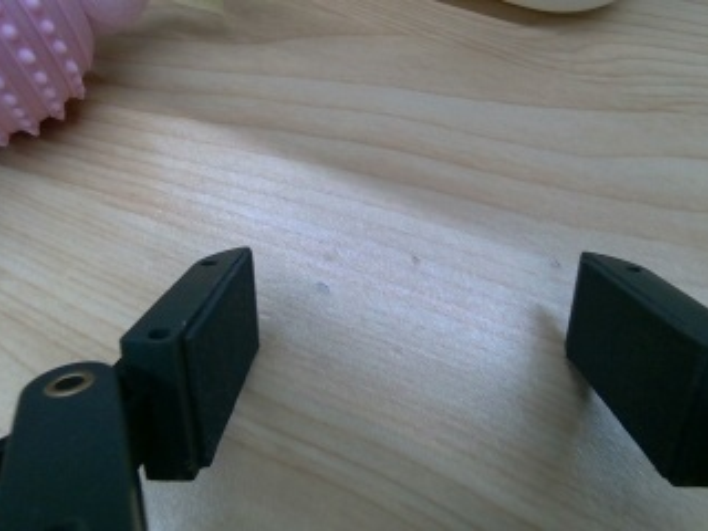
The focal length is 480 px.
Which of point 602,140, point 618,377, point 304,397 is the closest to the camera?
point 618,377

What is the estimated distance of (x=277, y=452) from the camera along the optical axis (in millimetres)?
94

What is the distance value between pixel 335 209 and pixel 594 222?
2.48 inches

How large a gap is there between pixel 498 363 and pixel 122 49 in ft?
0.456

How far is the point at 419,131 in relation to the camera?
0.128 metres

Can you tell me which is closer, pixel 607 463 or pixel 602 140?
pixel 607 463

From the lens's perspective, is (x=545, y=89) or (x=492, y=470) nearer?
(x=492, y=470)

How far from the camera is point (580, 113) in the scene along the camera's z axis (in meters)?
0.129

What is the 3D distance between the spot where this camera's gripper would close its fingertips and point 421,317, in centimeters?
0.9

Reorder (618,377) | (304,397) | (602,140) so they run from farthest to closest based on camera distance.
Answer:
(602,140), (304,397), (618,377)

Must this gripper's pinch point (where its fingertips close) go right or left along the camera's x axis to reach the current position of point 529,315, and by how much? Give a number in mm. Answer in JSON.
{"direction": "right", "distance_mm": 25}

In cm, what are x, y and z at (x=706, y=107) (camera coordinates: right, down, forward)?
(9.8, -4.4, 12.9)

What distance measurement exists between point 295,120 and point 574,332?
0.290 ft

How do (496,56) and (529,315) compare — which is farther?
(496,56)

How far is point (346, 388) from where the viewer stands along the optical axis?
9.9 cm

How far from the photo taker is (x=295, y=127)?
131 millimetres

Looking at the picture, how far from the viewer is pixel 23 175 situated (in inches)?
5.02

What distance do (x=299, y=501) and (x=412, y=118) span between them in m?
0.097

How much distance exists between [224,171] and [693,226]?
0.117 meters

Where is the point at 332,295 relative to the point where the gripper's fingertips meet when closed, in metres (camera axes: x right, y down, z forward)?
(-0.018, 0.000, -0.003)

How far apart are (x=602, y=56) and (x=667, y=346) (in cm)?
10.9

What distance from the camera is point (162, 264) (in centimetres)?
11.5

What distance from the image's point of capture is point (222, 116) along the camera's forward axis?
0.134 m

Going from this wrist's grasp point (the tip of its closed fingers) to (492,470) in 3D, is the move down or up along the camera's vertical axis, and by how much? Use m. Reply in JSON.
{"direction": "down", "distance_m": 0.032}

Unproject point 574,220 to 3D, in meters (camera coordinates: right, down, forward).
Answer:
(0.053, -0.011, 0.114)

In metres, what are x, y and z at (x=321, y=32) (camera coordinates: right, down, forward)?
(-0.010, -0.071, 0.147)

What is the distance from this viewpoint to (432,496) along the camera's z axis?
3.49 inches
